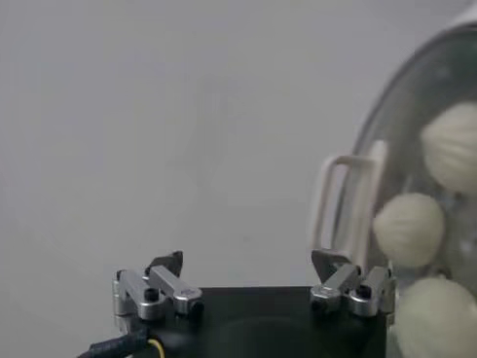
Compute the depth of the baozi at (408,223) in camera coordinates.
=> 30.5cm.
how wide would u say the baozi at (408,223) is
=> 7.0cm.
